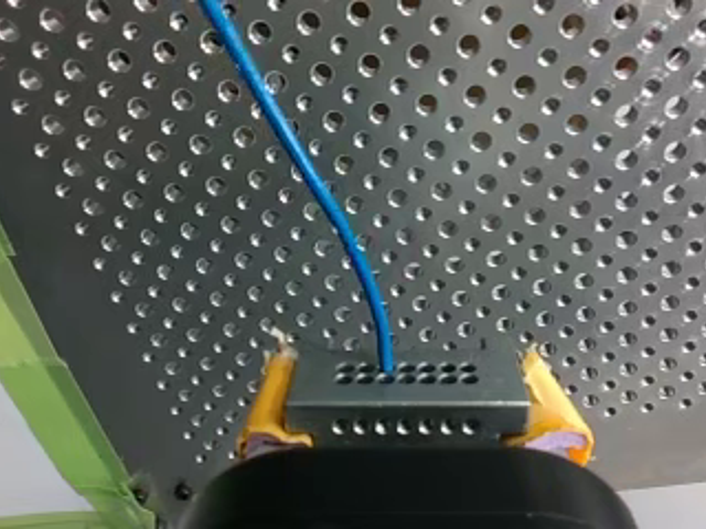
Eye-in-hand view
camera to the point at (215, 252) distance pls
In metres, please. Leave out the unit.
0.327

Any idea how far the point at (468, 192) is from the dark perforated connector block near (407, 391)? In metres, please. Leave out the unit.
0.200

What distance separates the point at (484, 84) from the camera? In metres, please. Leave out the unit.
0.272

